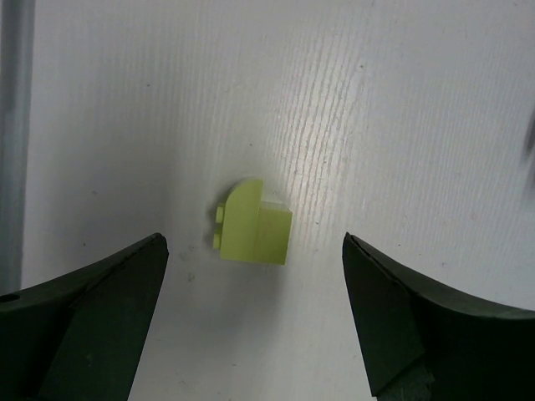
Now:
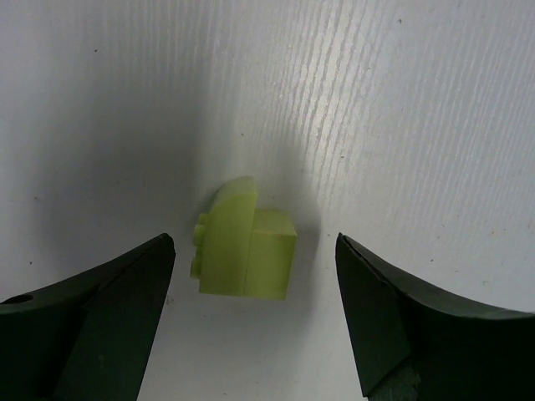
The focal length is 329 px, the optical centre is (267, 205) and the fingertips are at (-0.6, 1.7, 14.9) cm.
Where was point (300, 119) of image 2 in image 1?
[293, 134]
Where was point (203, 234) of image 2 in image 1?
[223, 216]
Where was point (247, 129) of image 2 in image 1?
[254, 141]
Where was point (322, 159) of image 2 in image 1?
[310, 164]
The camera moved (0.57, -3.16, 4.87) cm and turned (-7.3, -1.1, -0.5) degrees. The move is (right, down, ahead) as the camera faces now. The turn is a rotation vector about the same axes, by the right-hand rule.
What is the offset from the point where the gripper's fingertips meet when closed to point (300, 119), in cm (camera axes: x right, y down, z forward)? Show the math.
In image 1: (293, 134)
Lens distortion: small
Corrected for the turn = (293, 134) rotated by (7.3, 1.1, 0.5) degrees = (301, 89)
Disparity in y = 89 - 119 = -30 px
Pixels from centre = 89 - 205 = -116 px
Depth = (focal length × move down - pixels from centre × move ahead) / disparity = (329 × (-3.16) - (-116) × 4.87) / (-30) = (-1039.64 - (-564.92)) / (-30) = -474.72 / (-30) = 15.8 cm
Right of the camera = (x - centre x) × depth / focal length = (300 - 267) × 15.8 / 329 = 1.6 cm
Down from the camera = (y - centre y) × depth / focal length = (119 - 205) × 15.8 / 329 = -4.1 cm
From the fingertips = (right, down, depth) - fingertips = (1.6, -4.1, 15.8) - (-0.6, 1.7, 14.9) = (2.2, -5.8, 0.9) cm
Would the fingertips close on that exact spot? no
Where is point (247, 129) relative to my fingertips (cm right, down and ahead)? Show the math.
In image 1: (254, 141)
Lens distortion: small
Corrected for the turn = (254, 141) rotated by (7.3, 1.1, 0.5) degrees = (261, 96)
Disparity in y = 96 - 129 = -33 px
Pixels from centre = 96 - 205 = -109 px
Depth = (focal length × move down - pixels from centre × move ahead) / disparity = (329 × (-3.16) - (-109) × 4.87) / (-33) = (-1039.64 - (-530.83)) / (-33) = -508.81 / (-33) = 15.4 cm
Right of the camera = (x - centre x) × depth / focal length = (247 - 267) × 15.4 / 329 = -0.9 cm
Down from the camera = (y - centre y) × depth / focal length = (129 - 205) × 15.4 / 329 = -3.6 cm
From the fingertips = (right, down, depth) - fingertips = (-0.9, -3.6, 15.4) - (-0.6, 1.7, 14.9) = (-0.3, -5.3, 0.5) cm
Would the fingertips close on that exact spot? no
